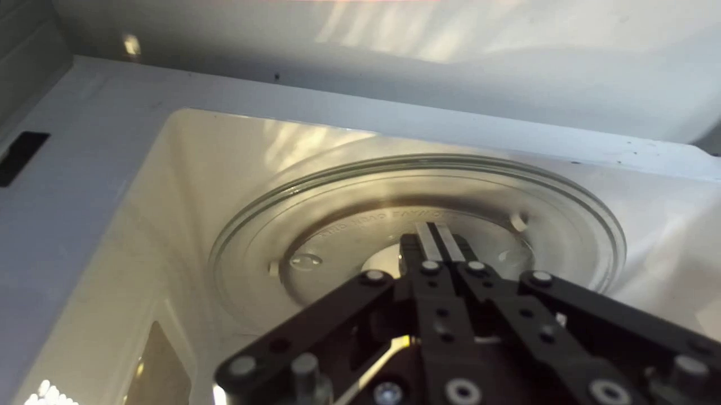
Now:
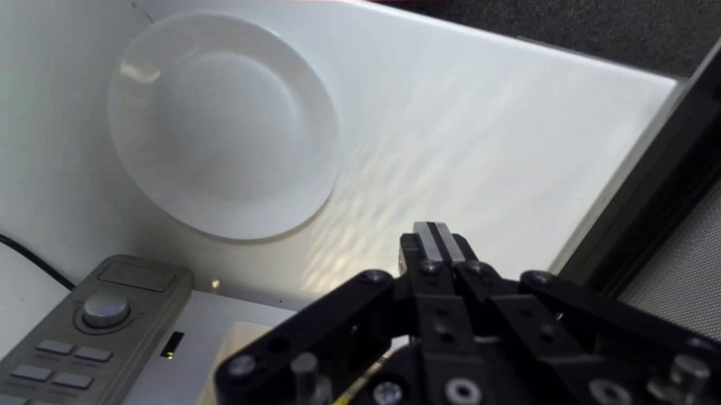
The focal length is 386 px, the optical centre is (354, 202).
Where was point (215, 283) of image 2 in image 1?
[131, 45]
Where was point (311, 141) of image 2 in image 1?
out of view
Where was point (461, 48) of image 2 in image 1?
out of view
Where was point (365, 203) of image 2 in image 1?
out of view
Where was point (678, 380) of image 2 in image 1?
on the gripper
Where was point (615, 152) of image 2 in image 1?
out of view
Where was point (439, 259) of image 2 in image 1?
on the gripper
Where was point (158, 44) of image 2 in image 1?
out of view
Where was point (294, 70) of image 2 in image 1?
out of view
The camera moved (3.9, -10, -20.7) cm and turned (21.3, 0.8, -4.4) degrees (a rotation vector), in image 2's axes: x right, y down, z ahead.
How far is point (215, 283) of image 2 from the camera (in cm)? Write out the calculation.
Match in image 1: (131, 45)
Lens distortion: small
Without the rotation = (131, 45) rotated by (-21.3, -0.8, 4.4) degrees = (149, 180)
Disparity in y = 180 - 283 = -103 px
Pixels from centre = 180 - 202 = -22 px
Depth = (focal length × move down - pixels from centre × move ahead) / disparity = (386 × (-10) - (-22) × (-20.7)) / (-103) = (-3860 - 455.4) / (-103) = -4315.4 / (-103) = 41.9 cm
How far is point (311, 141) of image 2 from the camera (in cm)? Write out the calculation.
Match in image 1: out of view, so can't triangulate
Depth by eye ≈ 33.0 cm
